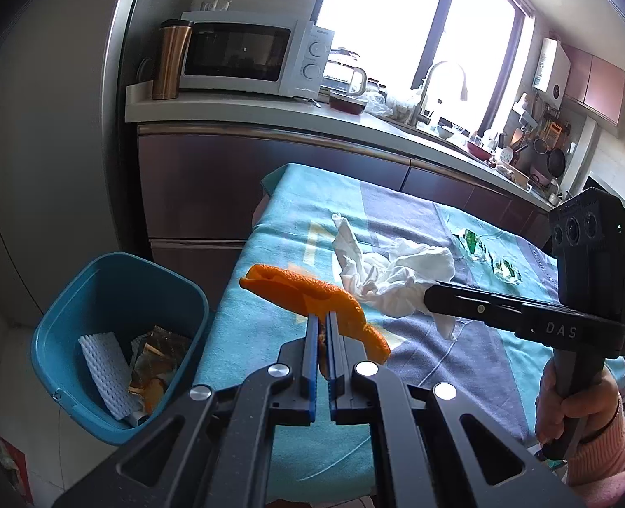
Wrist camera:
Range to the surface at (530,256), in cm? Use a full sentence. The camera is separated from the surface at (530,256) by 44.6 cm.
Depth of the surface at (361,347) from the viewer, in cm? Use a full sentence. The surface at (361,347) has a depth from the camera of 9.5 cm.
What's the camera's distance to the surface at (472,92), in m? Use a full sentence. The distance between the lens and the surface at (472,92) is 1.178 m.
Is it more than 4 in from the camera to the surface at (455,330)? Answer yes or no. Yes.
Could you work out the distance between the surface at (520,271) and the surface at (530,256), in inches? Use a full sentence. A string stretched from the surface at (520,271) to the surface at (530,256) would measure 5.5 in.
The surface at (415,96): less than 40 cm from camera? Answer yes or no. No.
